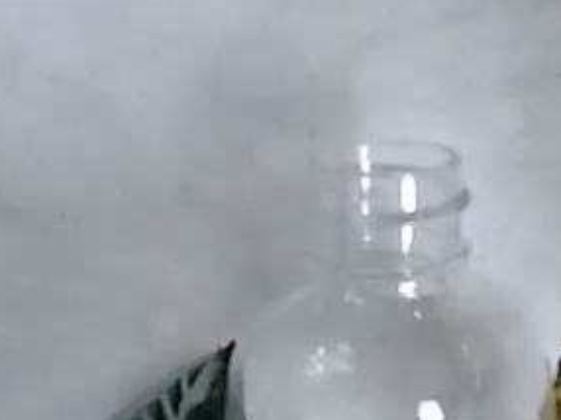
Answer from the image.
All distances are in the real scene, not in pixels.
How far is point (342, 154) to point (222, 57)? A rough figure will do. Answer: ~21 mm
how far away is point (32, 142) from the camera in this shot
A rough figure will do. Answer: ~132 mm
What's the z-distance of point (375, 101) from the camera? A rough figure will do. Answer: ~124 mm
